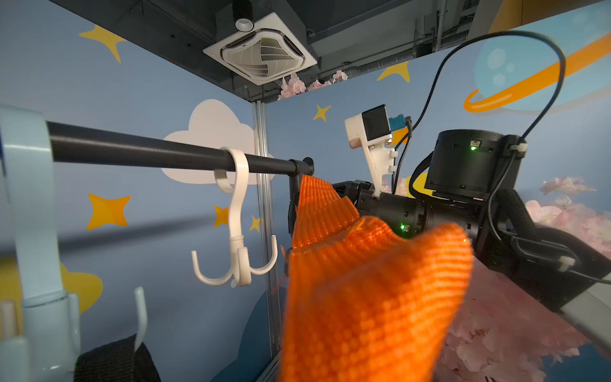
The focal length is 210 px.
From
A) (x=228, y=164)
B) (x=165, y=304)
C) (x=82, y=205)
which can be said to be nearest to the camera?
(x=228, y=164)

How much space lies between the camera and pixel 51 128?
0.338ft

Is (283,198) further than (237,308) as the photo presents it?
Yes

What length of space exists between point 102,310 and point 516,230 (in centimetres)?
58.1

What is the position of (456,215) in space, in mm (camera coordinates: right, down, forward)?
(161, 9, 221)

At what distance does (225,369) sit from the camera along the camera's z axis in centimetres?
59.7

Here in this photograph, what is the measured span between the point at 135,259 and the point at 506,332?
609 mm

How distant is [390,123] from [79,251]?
0.488 metres

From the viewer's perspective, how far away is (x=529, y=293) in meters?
0.199

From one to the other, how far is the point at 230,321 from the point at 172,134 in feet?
1.604

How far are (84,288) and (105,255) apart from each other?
0.173ft

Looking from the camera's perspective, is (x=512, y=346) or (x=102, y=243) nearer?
(x=512, y=346)

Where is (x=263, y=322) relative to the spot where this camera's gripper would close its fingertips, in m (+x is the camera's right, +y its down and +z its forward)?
(-0.130, 0.327, 0.648)

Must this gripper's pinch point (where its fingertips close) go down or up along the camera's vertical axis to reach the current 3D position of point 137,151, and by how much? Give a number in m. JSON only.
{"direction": "up", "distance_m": 0.084}

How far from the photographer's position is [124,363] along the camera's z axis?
12.2cm

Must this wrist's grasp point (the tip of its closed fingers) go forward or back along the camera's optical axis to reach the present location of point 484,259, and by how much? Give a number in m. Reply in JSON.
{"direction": "forward", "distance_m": 0.117}

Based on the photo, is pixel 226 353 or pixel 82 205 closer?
pixel 82 205

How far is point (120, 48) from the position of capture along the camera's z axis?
385mm

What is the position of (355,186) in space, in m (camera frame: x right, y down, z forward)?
(0.065, -0.021, 0.256)

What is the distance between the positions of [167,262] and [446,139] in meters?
0.534

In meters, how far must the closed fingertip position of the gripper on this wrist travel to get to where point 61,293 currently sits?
0.127

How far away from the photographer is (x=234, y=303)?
62.9 centimetres

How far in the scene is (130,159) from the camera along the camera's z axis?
137 millimetres

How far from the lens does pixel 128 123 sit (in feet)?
1.303

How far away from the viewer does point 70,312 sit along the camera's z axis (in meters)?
0.115

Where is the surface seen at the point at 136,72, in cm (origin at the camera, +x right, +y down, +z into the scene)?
(-31.4, -23.8, 40.7)

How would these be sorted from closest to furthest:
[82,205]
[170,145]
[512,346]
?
[170,145]
[512,346]
[82,205]
